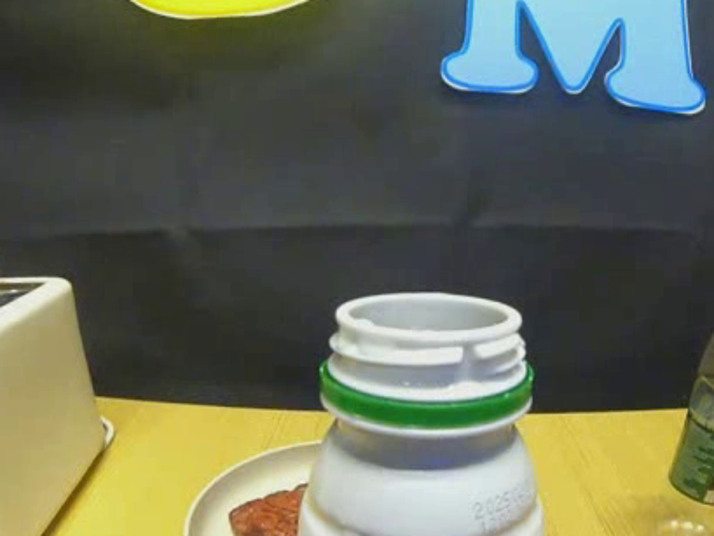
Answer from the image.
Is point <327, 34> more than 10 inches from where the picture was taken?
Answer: yes
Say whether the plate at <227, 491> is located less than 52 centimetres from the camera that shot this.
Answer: yes
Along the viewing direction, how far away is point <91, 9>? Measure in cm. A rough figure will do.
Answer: Looks like 55 centimetres.
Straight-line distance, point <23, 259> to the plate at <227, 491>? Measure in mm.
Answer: Around 426 millimetres, point to point.
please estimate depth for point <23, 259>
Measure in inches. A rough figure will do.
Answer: It's 23 inches away.
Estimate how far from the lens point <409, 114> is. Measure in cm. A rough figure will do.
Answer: Close to 59 centimetres.
